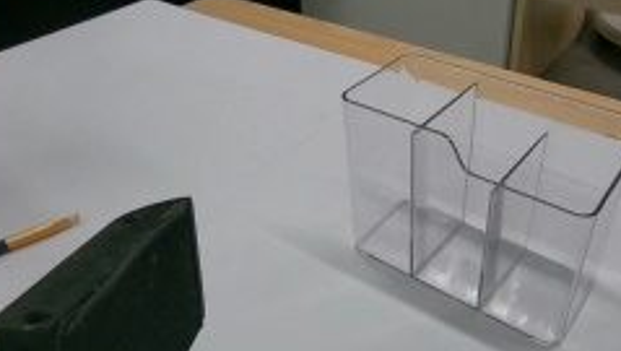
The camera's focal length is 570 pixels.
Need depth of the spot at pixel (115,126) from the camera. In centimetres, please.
47.0 cm or so.
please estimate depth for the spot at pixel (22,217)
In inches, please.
I'd say 15.2 in.
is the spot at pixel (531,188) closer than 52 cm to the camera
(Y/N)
Y.
